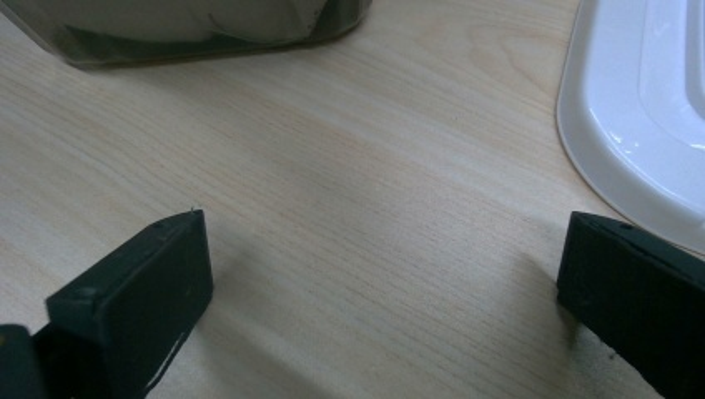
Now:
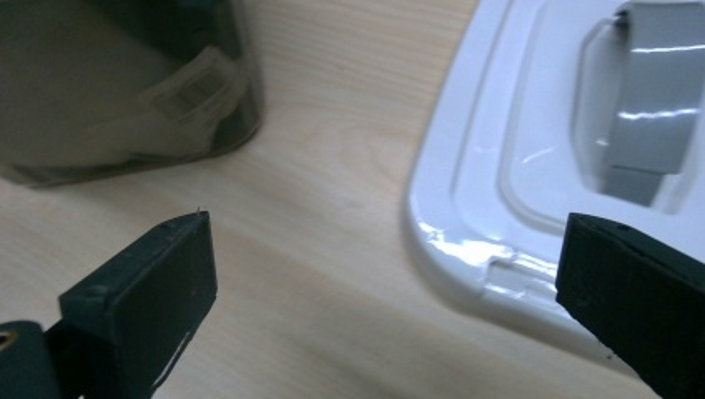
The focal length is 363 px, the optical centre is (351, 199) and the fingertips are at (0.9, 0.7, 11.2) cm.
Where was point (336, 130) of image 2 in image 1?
[461, 27]
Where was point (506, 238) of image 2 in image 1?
out of view
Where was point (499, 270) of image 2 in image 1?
out of view
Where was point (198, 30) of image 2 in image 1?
out of view
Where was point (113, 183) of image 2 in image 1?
[184, 70]
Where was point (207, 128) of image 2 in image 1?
[313, 4]
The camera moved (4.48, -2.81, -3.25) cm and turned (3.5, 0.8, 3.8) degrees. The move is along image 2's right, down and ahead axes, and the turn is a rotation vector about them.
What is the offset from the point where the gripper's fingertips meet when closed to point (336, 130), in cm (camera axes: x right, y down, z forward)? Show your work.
In image 1: (461, 27)
Lens distortion: small
Corrected for the turn = (461, 27) rotated by (-3.5, -0.8, -3.8) degrees = (442, 48)
Shift in x = 442 - 336 = 106 px
Pixels from centre = 442 - 351 = 91 px
Depth = (focal length * move right - pixels from centre * move ahead) / shift = (363 * 4.48 - 91 * (-3.25)) / 106 = (1626.24 - (-295.75)) / 106 = 1921.99 / 106 = 18.1 cm
Right of the camera = (x - centre x) * depth / focal length = (336 - 351) * 18.1 / 363 = -0.7 cm
Down from the camera = (y - centre y) * depth / focal length = (130 - 199) * 18.1 / 363 = -3.4 cm
From the fingertips = (right, down, depth) - fingertips = (-0.7, -3.4, 18.1) - (0.9, 0.7, 11.2) = (-1.6, -4.1, 6.9) cm
Between the fingers? no
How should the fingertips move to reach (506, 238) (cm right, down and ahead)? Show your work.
In image 1: out of view, so can't triangulate
Depth by eye ~ 13.7 cm
Right of the camera = (x - centre x) * depth / focal length = (506 - 351) * 13.7 / 363 = 5.8 cm
Down from the camera = (y - centre y) * depth / focal length = (238 - 199) * 13.7 / 363 = 1.5 cm
From the fingertips = (right, down, depth) - fingertips = (5.8, 1.5, 13.7) - (0.9, 0.7, 11.2) = (4.9, 0.8, 2.5) cm
Between the fingers? no
